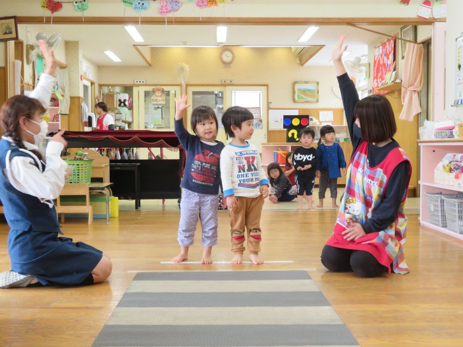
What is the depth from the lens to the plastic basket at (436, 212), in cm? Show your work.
Opposite edges: (433, 192), (437, 226)
Actual span across the line of sight ≈ 29.6 cm
Span in the image = sqrt((437 - 433)^2 + (226 - 192)^2) = 34 px
Focal length ≈ 460 px
Depth = focal length * actual span / span in the image = 460 * 29.6 / 34 = 400.5 cm
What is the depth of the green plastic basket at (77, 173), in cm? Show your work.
Opposite edges: (64, 160), (92, 160)
Actual span across the line of sight ≈ 26.3 cm
Span in the image = 92 - 64 = 28 px
Depth = focal length * actual span / span in the image = 460 * 26.3 / 28 = 432.1 cm
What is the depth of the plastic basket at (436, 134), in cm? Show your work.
Opposite edges: (418, 134), (453, 134)
Actual span across the line of sight ≈ 31.1 cm
Span in the image = 453 - 418 = 35 px
Depth = focal length * actual span / span in the image = 460 * 31.1 / 35 = 408.7 cm
